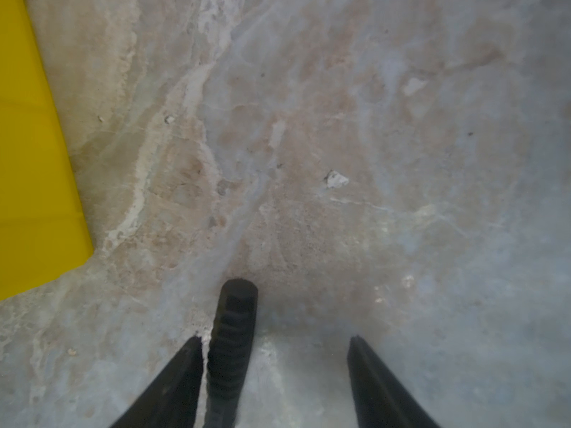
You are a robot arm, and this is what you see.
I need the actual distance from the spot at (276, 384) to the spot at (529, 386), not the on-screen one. About 10.6 centimeters.
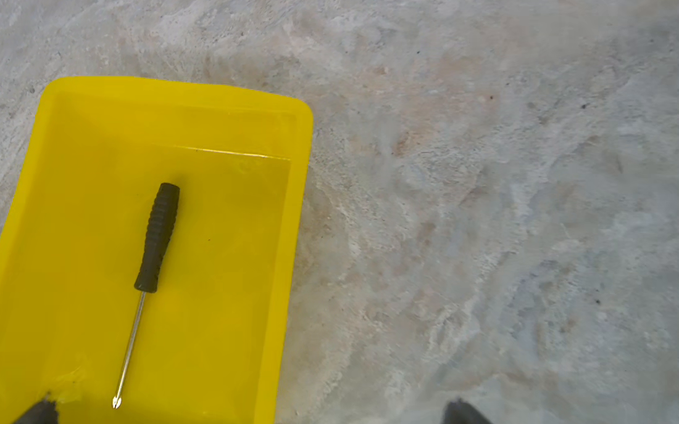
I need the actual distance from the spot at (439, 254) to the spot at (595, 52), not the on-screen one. About 19.2 centimeters.
